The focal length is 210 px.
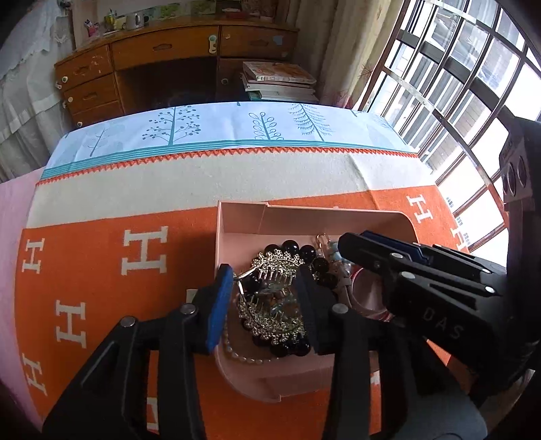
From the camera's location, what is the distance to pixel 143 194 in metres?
0.191

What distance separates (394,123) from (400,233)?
0.703 m

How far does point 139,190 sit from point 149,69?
0.990 metres

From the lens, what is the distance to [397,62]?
20.74 inches

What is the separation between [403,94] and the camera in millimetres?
551

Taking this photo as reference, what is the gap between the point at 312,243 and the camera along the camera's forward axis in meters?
0.186

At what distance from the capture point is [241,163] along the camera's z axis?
231 millimetres

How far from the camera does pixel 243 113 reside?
290 millimetres

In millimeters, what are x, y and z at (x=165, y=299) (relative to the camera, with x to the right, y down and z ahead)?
(-81, 70, 145)

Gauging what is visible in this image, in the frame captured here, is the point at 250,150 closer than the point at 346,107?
Yes

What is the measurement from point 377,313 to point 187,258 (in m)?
0.167

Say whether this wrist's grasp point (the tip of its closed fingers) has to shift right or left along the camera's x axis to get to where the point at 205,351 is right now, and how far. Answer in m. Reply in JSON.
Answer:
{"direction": "left", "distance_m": 0.021}

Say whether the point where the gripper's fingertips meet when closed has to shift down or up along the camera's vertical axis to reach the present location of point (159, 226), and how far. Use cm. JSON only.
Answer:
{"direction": "up", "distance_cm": 2.1}

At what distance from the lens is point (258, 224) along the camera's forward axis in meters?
0.168

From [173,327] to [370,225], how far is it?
0.602 feet

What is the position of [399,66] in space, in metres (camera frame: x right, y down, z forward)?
(0.513, -0.558, 0.519)

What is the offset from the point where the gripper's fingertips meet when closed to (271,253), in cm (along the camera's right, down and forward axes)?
(0.5, -0.3, 3.0)

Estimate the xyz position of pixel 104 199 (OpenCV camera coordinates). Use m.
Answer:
(-0.177, -0.015, 0.179)

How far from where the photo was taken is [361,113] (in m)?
0.368

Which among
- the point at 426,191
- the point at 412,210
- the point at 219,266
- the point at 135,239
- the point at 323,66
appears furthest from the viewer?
the point at 323,66

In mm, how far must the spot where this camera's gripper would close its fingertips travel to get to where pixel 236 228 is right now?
52

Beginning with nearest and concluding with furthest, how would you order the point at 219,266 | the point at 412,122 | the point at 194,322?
the point at 194,322 → the point at 219,266 → the point at 412,122

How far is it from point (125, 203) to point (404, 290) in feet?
0.769

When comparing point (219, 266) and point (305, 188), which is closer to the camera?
point (219, 266)

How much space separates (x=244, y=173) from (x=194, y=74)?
932mm

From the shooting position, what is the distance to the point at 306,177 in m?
0.235

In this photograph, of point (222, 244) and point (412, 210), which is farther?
point (412, 210)
